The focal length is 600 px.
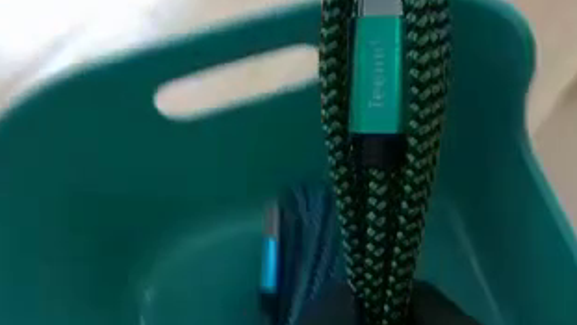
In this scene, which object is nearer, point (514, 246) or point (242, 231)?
point (514, 246)

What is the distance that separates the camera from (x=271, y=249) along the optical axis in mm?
201

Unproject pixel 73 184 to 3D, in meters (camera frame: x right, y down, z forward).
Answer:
(-0.062, 0.007, 0.180)

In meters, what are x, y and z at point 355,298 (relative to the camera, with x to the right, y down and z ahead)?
(0.010, 0.021, 0.089)

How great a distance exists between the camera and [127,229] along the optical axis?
8.00 inches

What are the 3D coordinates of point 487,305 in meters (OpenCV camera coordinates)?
(0.064, 0.046, 0.186)

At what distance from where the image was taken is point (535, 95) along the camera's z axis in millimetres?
224

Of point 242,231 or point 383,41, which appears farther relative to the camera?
point 242,231

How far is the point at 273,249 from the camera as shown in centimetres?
20.0

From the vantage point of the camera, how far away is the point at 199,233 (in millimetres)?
216

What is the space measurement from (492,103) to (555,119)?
0.070m

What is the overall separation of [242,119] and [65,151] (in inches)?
2.03

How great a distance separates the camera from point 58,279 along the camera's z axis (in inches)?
6.96

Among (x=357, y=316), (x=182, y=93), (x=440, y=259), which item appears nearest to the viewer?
(x=357, y=316)

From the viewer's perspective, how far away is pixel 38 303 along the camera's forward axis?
0.546 feet

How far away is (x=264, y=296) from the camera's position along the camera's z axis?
7.75 inches

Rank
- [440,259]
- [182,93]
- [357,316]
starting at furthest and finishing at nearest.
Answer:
[182,93] > [440,259] > [357,316]

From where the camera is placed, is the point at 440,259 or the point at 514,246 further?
the point at 440,259

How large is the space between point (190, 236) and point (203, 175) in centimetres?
2.6

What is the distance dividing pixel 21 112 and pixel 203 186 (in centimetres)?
6.4

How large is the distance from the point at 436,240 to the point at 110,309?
110mm

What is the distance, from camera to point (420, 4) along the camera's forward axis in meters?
0.087

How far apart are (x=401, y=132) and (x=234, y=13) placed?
192 mm
